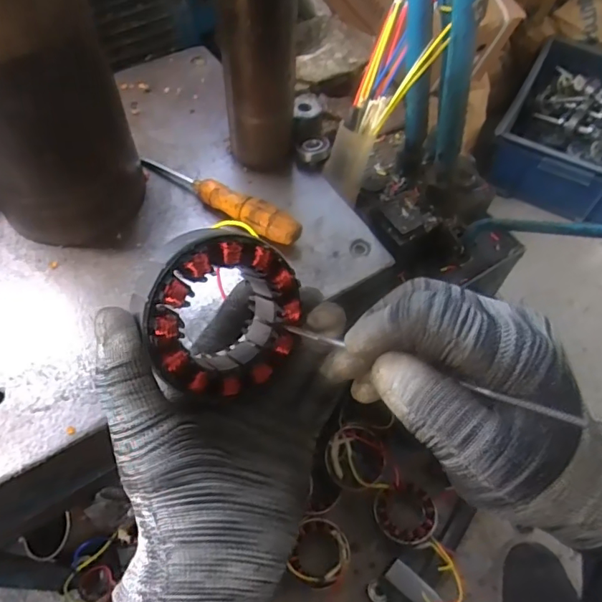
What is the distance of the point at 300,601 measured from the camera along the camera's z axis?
700 mm

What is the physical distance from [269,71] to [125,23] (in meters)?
0.350

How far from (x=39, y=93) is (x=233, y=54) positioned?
0.161 meters

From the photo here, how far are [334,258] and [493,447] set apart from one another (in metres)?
0.288

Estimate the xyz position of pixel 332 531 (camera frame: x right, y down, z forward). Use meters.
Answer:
(0.044, 0.324, 0.713)

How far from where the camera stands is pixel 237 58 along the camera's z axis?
0.421 metres

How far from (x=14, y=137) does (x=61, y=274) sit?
0.424ft

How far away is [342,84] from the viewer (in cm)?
67.9

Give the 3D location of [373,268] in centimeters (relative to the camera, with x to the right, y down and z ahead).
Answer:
(6.5, -2.9, 45.8)

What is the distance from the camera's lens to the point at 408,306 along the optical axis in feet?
0.712

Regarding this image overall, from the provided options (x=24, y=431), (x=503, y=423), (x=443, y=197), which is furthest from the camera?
(x=443, y=197)

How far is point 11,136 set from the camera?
1.154 ft

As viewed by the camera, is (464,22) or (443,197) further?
(443,197)

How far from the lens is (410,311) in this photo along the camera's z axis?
216mm

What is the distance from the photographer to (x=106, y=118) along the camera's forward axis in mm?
403

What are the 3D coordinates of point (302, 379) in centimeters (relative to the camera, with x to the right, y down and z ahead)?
(0.1, 4.5, 28.9)

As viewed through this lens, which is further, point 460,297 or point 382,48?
point 382,48

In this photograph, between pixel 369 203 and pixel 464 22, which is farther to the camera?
pixel 369 203

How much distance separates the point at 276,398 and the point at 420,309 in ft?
0.358

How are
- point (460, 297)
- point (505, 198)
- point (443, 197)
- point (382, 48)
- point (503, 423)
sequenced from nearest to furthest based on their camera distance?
point (503, 423) → point (460, 297) → point (382, 48) → point (443, 197) → point (505, 198)

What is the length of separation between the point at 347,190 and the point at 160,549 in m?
0.451

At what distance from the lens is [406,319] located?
21.6 cm

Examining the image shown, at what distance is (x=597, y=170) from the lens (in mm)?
947
